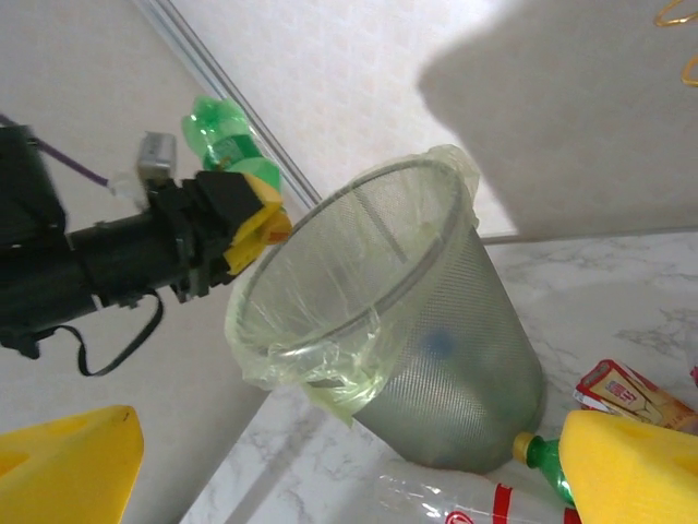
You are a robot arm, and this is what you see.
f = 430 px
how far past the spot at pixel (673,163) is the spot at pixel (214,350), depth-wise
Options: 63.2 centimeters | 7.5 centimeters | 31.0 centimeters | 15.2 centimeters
31.0 centimeters
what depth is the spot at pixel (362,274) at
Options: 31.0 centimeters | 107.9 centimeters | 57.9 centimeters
57.9 centimeters
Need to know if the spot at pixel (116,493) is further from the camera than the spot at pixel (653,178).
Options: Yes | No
No
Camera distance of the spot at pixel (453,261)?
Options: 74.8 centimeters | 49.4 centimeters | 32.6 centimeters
32.6 centimeters
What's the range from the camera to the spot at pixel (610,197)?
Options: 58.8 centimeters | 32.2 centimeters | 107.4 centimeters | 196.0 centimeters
58.8 centimeters
